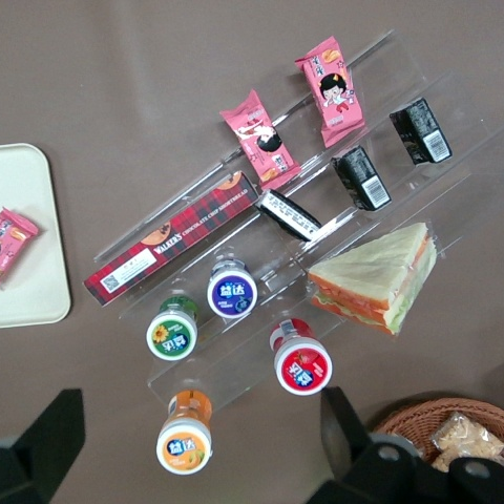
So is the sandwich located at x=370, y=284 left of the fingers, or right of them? right
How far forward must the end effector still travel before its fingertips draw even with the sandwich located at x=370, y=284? 22.1 centimeters
